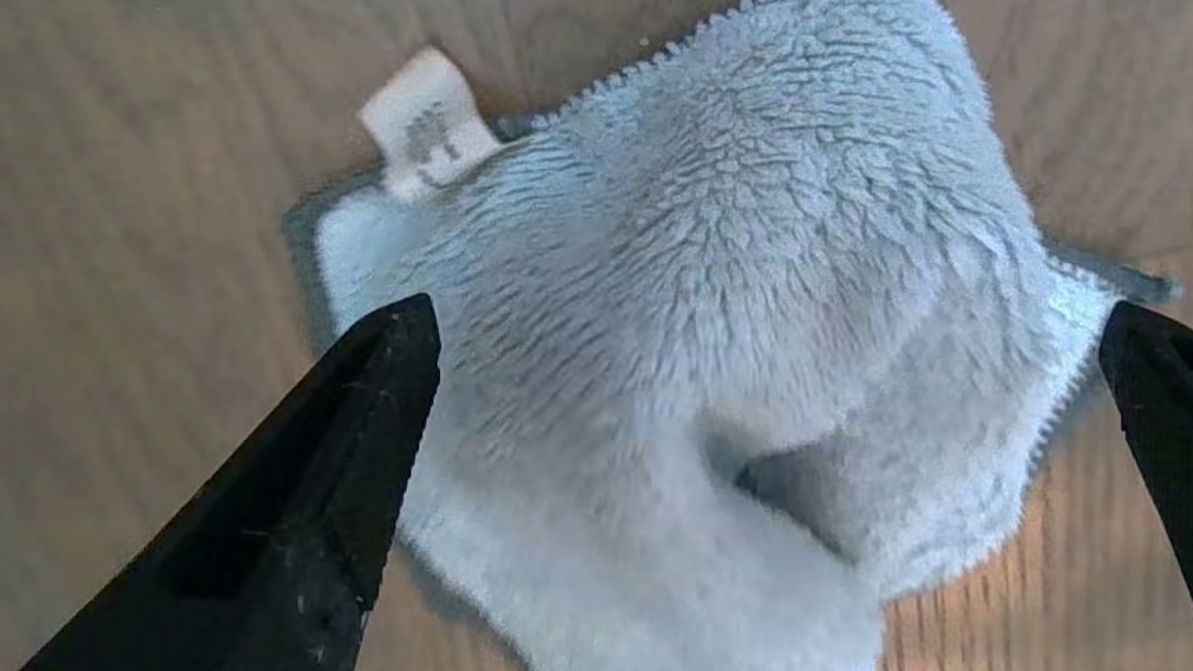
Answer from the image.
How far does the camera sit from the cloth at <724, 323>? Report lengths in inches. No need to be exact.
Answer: 5in
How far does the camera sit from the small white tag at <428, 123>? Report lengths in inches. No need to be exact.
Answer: 6in
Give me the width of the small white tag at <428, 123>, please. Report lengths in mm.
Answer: 19mm
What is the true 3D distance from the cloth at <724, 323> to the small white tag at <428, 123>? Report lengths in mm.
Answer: 65mm
